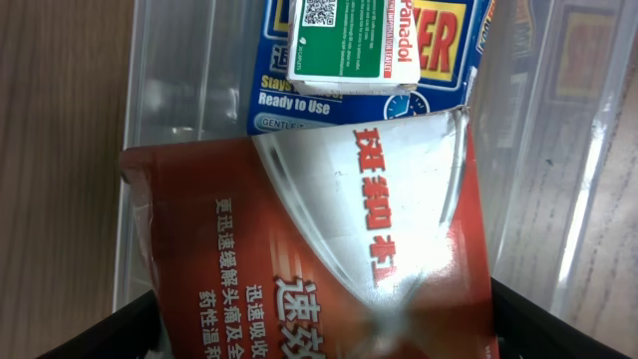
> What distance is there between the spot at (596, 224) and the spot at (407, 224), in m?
0.157 meters
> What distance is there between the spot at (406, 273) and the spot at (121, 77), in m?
0.223 meters
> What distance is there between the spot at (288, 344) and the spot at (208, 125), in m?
0.163 meters
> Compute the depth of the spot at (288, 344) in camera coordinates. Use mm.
71 millimeters
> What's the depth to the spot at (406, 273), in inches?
2.9 inches
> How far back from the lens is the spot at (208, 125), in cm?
20.3 centimeters
